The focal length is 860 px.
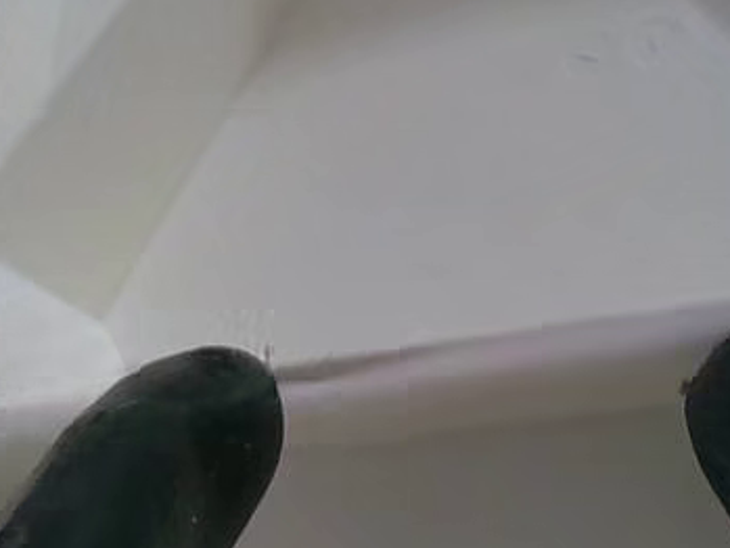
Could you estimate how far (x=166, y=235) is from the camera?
6.76 inches

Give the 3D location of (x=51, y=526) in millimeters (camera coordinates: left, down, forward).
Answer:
(23, 19, 63)

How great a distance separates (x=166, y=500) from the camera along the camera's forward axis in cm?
7.0

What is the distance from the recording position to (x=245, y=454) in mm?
90

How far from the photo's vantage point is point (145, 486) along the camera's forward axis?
0.069m

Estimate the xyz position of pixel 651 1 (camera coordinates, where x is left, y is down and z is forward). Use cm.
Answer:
(-5.1, -4.8, 15.4)

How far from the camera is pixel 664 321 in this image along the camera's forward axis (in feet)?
0.302

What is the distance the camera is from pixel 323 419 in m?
0.101

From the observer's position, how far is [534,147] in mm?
147

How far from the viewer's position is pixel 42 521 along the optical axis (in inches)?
2.50

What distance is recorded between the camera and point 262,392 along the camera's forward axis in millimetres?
93

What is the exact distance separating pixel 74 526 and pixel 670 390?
0.066 meters

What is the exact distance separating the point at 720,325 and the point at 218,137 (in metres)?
0.122

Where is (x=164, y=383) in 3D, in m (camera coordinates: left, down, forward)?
(0.019, 0.011, 0.084)

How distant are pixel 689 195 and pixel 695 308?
0.041m
